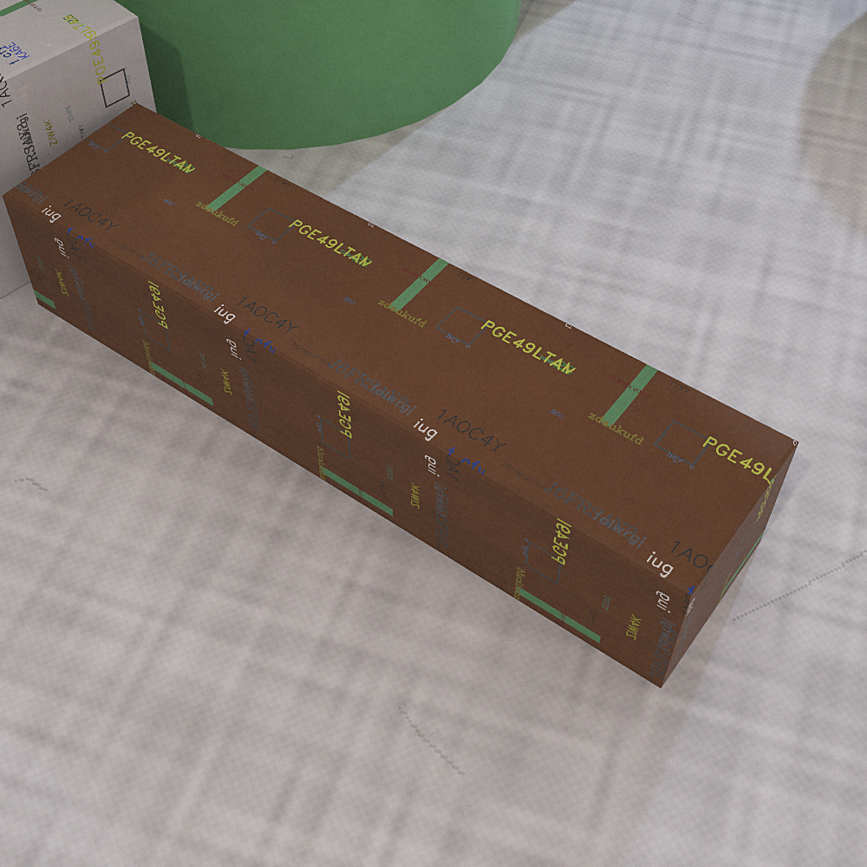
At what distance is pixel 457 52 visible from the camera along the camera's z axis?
0.39 metres

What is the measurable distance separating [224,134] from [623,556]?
0.674ft

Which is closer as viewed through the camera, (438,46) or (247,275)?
(247,275)

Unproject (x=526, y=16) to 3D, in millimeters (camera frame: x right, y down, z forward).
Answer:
(32, -145, 433)

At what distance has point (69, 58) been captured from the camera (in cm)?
31.4

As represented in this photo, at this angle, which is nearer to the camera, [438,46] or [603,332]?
[603,332]

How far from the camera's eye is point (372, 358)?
0.912ft

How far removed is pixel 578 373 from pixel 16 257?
162 millimetres

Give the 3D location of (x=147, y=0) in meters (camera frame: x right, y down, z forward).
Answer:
(-0.080, -0.122, 0.350)

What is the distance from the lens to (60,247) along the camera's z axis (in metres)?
0.31

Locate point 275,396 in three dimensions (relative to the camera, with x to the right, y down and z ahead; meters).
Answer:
(-0.037, -0.009, 0.293)

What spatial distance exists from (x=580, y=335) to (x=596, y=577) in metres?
0.06

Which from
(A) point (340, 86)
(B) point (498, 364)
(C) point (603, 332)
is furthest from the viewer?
(A) point (340, 86)

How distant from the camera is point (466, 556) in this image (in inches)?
11.26

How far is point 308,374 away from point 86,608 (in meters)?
0.07

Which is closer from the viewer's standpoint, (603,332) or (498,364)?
(498,364)

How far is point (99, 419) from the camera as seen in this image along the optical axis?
12.51 inches

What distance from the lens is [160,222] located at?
30.5 centimetres

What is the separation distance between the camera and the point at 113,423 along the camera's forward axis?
0.32m

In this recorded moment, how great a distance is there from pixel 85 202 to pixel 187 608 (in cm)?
10.5

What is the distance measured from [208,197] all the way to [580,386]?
0.11 meters

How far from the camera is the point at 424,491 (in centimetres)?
27.9

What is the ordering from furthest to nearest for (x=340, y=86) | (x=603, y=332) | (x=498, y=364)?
(x=340, y=86) > (x=603, y=332) > (x=498, y=364)
